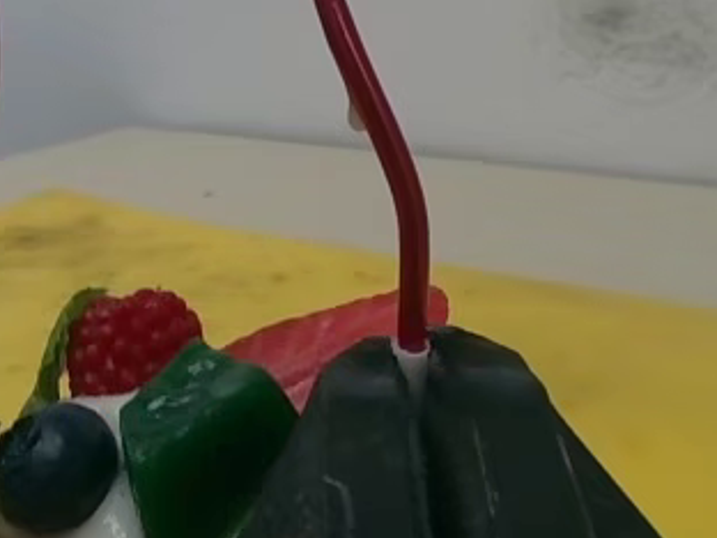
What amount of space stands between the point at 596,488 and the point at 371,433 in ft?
0.07

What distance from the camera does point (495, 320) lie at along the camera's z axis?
1.181 feet

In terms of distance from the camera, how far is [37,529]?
0.10 m

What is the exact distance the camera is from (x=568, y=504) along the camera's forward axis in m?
0.07

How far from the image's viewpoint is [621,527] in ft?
0.22

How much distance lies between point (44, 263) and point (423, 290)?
1.261 ft

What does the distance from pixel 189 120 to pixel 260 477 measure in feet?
2.57

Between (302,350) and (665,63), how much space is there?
56.3 centimetres

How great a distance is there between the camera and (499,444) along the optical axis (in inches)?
3.01

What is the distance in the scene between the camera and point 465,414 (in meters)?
0.08

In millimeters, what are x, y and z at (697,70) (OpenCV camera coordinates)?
(227, -132, 602)

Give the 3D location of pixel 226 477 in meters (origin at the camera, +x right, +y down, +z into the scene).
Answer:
(-0.013, 0.021, 0.089)

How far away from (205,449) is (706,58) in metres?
0.59

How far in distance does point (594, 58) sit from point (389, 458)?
0.61 m

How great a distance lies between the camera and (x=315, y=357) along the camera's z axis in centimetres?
11.1

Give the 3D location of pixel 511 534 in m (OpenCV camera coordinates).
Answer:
(0.011, 0.019, 0.066)

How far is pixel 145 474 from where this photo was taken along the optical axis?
3.47 inches

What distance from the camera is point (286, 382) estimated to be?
10.9cm
